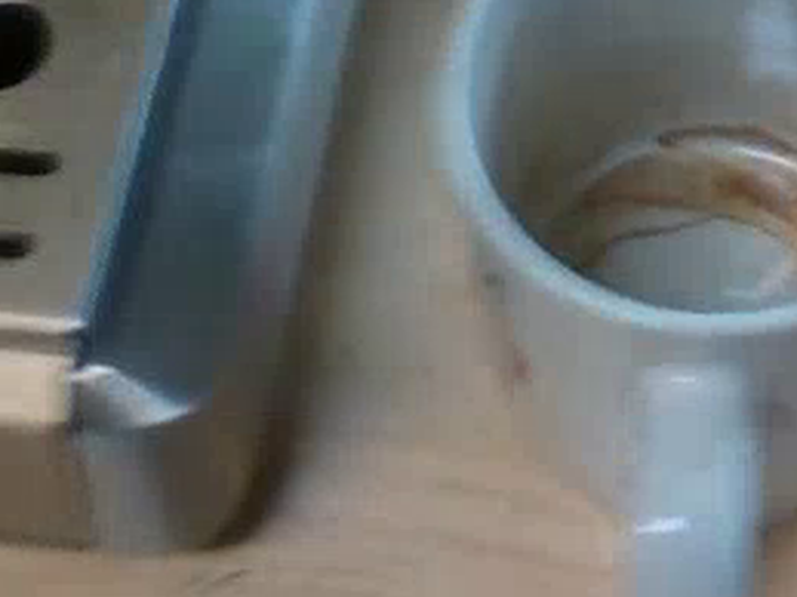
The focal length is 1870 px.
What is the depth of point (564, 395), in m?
0.30
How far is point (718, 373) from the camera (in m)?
0.26
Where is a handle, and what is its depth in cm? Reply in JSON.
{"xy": [696, 481], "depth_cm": 25.8}
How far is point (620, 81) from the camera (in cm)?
33.2
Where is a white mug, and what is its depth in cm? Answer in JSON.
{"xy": [730, 90], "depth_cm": 34.1}
